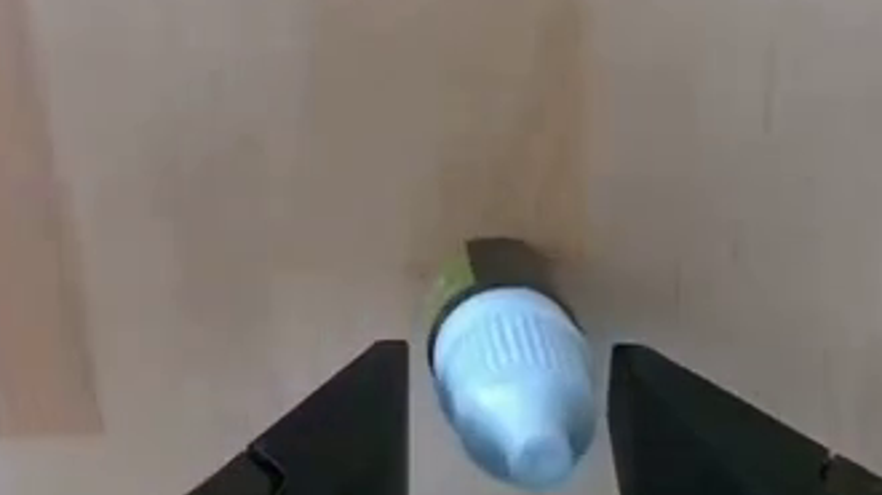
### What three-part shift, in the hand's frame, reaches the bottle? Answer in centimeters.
left: 0.3, up: 0.9 and back: 0.3

